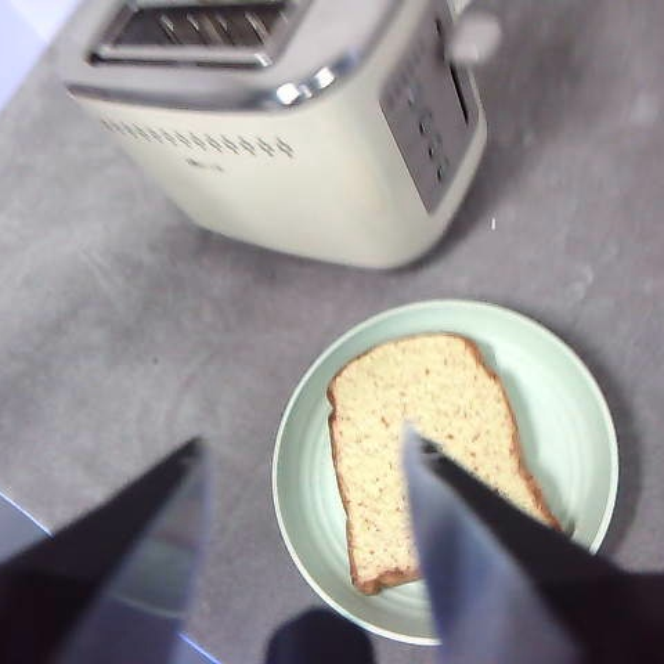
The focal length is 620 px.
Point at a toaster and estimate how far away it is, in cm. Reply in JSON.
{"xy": [313, 127], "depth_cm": 33.0}
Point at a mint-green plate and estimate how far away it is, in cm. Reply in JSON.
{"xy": [565, 422], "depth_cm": 36.2}
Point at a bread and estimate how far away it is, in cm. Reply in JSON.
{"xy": [429, 381], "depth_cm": 39.1}
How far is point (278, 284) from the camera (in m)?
0.50
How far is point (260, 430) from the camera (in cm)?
44.6
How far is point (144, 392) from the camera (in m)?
0.51
